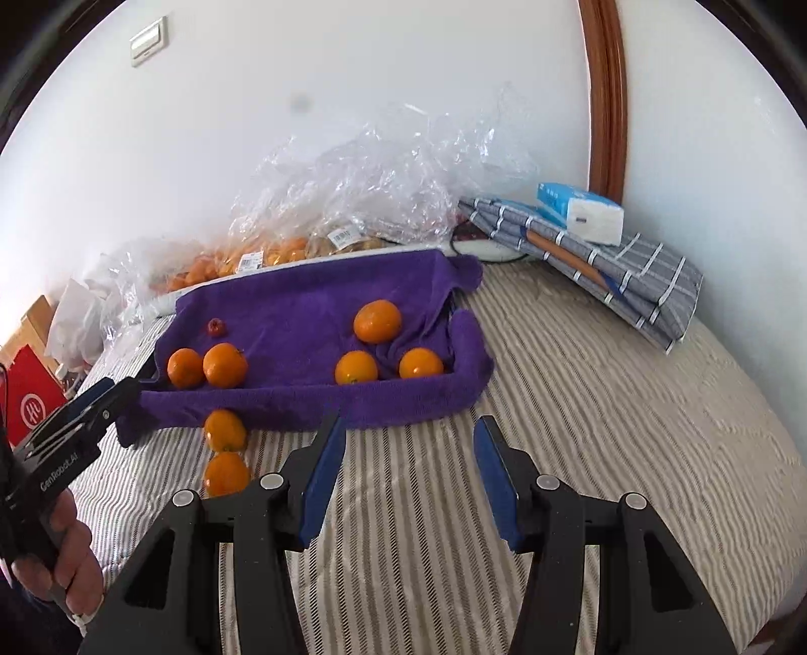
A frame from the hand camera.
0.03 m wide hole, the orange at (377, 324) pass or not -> no
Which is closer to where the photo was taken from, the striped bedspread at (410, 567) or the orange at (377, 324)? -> striped bedspread
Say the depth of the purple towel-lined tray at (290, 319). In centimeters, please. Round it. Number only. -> 32
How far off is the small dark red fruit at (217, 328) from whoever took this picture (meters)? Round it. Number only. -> 0.30
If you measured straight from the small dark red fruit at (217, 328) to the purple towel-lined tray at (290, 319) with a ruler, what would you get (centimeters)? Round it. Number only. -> 9
